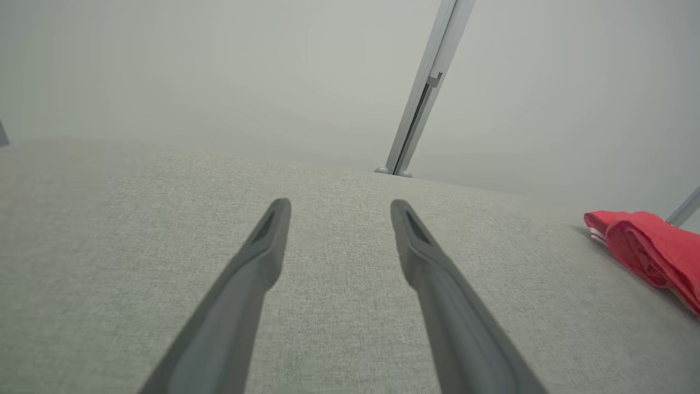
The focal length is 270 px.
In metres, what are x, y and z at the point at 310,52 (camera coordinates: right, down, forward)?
(-0.085, -0.295, 0.579)

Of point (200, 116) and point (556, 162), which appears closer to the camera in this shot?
point (200, 116)

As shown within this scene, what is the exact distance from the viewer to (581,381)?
0.614 ft

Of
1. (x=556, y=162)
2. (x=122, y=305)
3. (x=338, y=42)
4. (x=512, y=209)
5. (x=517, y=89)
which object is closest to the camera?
(x=122, y=305)

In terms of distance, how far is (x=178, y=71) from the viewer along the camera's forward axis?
22.55 inches

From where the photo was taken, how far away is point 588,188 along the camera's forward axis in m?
0.84

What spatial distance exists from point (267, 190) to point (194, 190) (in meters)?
0.07

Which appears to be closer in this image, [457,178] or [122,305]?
[122,305]

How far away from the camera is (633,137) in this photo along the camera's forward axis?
752 mm

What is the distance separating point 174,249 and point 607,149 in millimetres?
1077

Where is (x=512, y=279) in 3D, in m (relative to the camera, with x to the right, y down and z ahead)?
(0.162, 0.092, 0.264)

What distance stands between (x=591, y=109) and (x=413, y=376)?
87.9 cm

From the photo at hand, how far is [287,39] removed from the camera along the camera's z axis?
56.2 centimetres

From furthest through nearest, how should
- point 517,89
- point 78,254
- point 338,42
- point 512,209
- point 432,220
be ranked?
point 517,89, point 338,42, point 512,209, point 432,220, point 78,254

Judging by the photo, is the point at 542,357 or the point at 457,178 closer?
the point at 542,357

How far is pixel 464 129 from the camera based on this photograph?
2.334 feet

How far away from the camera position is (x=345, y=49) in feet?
1.92

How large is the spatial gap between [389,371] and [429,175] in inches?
26.18

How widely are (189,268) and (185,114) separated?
1.820ft

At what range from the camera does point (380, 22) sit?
56.3 centimetres

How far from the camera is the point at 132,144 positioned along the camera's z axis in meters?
0.34

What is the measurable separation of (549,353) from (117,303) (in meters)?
0.31

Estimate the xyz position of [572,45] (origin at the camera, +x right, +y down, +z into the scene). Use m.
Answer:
(0.530, -0.339, 0.615)
